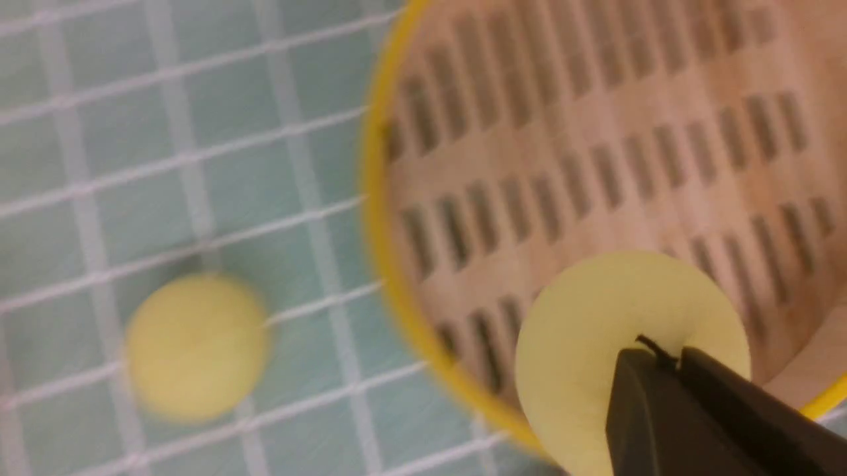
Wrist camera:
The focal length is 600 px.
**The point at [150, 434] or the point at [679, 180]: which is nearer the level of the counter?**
point at [150, 434]

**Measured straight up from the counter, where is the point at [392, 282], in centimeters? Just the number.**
7.4

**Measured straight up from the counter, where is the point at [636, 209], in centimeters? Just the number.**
3.2

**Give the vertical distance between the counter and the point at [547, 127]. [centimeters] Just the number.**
3.1

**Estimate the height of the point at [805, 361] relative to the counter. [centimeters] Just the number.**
5.2

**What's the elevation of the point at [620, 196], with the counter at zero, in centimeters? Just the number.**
3.2

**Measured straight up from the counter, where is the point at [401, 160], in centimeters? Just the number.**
3.7

